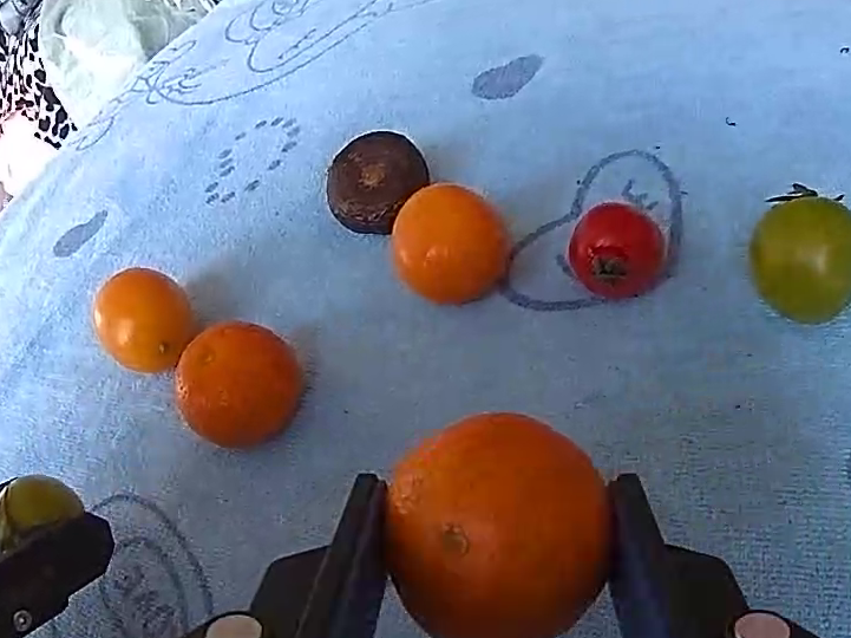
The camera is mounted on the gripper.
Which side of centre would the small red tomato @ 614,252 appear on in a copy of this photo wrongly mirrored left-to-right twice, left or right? right
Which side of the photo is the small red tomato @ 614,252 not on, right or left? left
